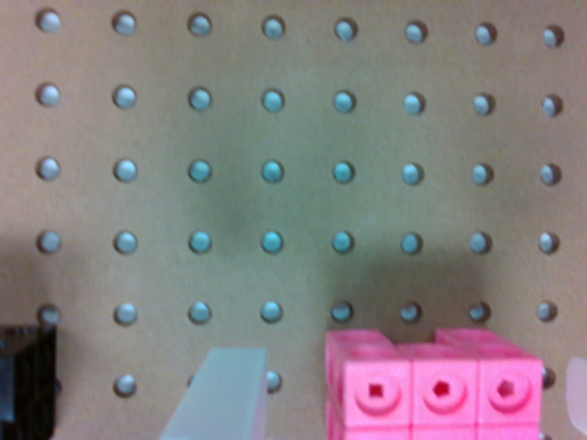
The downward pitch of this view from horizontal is 85 deg.
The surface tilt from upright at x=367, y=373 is 89 deg.
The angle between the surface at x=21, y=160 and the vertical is 90 deg.
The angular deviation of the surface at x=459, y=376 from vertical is 86 deg.
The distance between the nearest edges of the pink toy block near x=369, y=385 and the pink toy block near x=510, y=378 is 2.1 cm.
